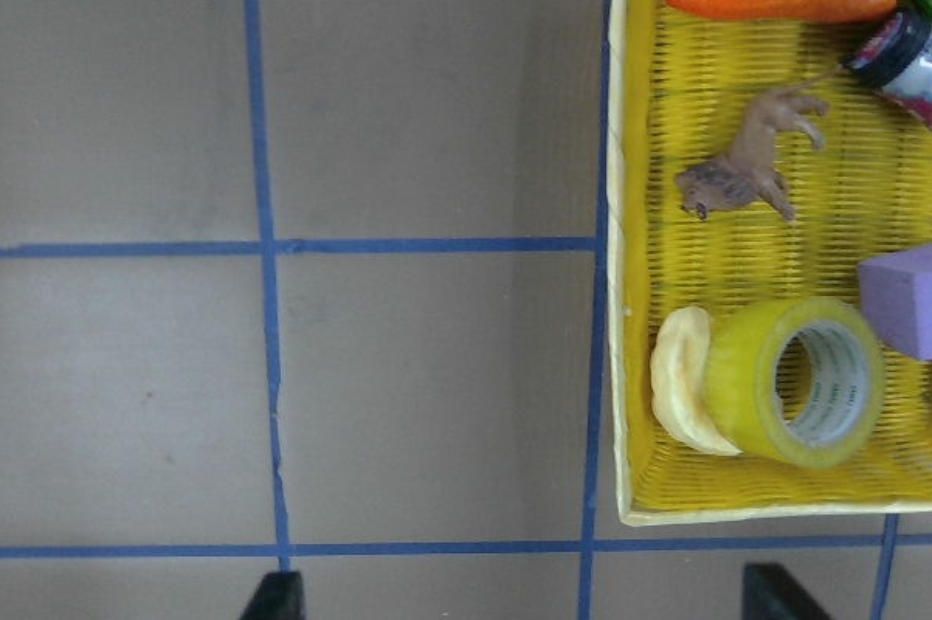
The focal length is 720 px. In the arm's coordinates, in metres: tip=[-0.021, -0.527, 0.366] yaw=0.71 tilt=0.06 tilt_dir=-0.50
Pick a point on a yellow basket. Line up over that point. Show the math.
Yellow basket: at (616, 262)
Spot straight below the gripper: (475, 327)
Error right in the image ~ 0.086 m
Error up in the image ~ 0.050 m
Image right, in the arm's axes = (cos(yaw), sin(yaw)) = (cos(0.71), sin(0.71)) = (0.758, 0.652)
Image up, in the arm's axes = (-sin(yaw), cos(yaw)) = (-0.652, 0.758)
Move = error right * image right + error up * image up = 0.086 * (0.758, 0.652) + 0.050 * (-0.652, 0.758) = (0.033, 0.094) m
New position = tip + move = (-0.021, -0.527) + (0.033, 0.094) = (0.012, -0.433) m
Distance to move = sqrt(0.033**2 + 0.094**2) = 0.100 m
Already lined up (within 0.02 m)? 0.100 >= 0.02, so no
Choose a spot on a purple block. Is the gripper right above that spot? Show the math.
Purple block: at (915, 296)
Spot straight below the gripper: (475, 327)
Error right in the image ~ 0.278 m
Error up in the image ~ 0.024 m
Image right, in the arm's axes = (cos(yaw), sin(yaw)) = (cos(0.71), sin(0.71)) = (0.758, 0.652)
Image up, in the arm's axes = (-sin(yaw), cos(yaw)) = (-0.652, 0.758)
Move = error right * image right + error up * image up = 0.278 * (0.758, 0.652) + 0.024 * (-0.652, 0.758) = (0.195, 0.199) m
New position = tip + move = (-0.021, -0.527) + (0.195, 0.199) = (0.174, -0.328) m
Distance to move = sqrt(0.195**2 + 0.199**2) = 0.279 m
Lined up (within 0.02 m)? 0.279 >= 0.02, so no
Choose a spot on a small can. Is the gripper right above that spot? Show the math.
Small can: at (915, 58)
Spot straight below the gripper: (475, 327)
Error right in the image ~ 0.265 m
Error up in the image ~ 0.169 m
Image right, in the arm's axes = (cos(yaw), sin(yaw)) = (cos(0.71), sin(0.71)) = (0.758, 0.652)
Image up, in the arm's axes = (-sin(yaw), cos(yaw)) = (-0.652, 0.758)
Move = error right * image right + error up * image up = 0.265 * (0.758, 0.652) + 0.169 * (-0.652, 0.758) = (0.091, 0.301) m
New position = tip + move = (-0.021, -0.527) + (0.091, 0.301) = (0.070, -0.226) m
Distance to move = sqrt(0.091**2 + 0.301**2) = 0.314 m
Lined up (within 0.02 m)? 0.314 >= 0.02, so no
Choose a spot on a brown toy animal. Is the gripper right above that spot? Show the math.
Brown toy animal: at (749, 171)
Spot straight below the gripper: (475, 327)
Error right in the image ~ 0.176 m
Error up in the image ~ 0.105 m
Image right, in the arm's axes = (cos(yaw), sin(yaw)) = (cos(0.71), sin(0.71)) = (0.758, 0.652)
Image up, in the arm's axes = (-sin(yaw), cos(yaw)) = (-0.652, 0.758)
Move = error right * image right + error up * image up = 0.176 * (0.758, 0.652) + 0.105 * (-0.652, 0.758) = (0.065, 0.194) m
New position = tip + move = (-0.021, -0.527) + (0.065, 0.194) = (0.044, -0.333) m
Distance to move = sqrt(0.065**2 + 0.194**2) = 0.205 m
Lined up (within 0.02 m)? 0.205 >= 0.02, so no
